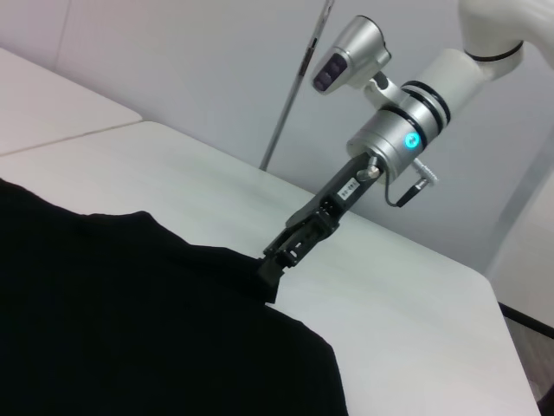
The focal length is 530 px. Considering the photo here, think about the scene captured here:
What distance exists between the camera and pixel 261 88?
32.39 inches

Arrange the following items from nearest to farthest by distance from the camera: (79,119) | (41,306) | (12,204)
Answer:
(41,306) → (12,204) → (79,119)

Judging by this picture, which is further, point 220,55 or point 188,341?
point 220,55

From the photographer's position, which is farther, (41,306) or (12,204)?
(12,204)

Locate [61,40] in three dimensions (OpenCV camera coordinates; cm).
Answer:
(-34.2, -27.8, 86.6)

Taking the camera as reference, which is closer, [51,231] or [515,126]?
[51,231]

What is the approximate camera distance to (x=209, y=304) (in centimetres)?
43.2

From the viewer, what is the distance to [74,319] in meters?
0.36

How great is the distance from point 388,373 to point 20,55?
779 mm

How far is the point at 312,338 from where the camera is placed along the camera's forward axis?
0.45 metres

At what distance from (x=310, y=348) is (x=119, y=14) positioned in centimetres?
64.3

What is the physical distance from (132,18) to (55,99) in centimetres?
18.4

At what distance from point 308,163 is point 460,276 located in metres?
0.28

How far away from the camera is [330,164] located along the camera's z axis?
0.83m

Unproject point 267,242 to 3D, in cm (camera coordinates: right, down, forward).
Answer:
(-0.5, 3.6, 60.3)

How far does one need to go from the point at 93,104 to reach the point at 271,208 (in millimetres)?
328

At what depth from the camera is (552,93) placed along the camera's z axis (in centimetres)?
73.9

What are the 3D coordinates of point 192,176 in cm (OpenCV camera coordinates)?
(-10.5, -4.7, 70.5)

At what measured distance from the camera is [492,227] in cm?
80.3

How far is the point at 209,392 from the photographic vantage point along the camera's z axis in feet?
1.15

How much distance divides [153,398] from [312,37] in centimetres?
60.8

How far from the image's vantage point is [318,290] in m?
0.55

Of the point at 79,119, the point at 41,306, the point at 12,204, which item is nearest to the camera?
the point at 41,306
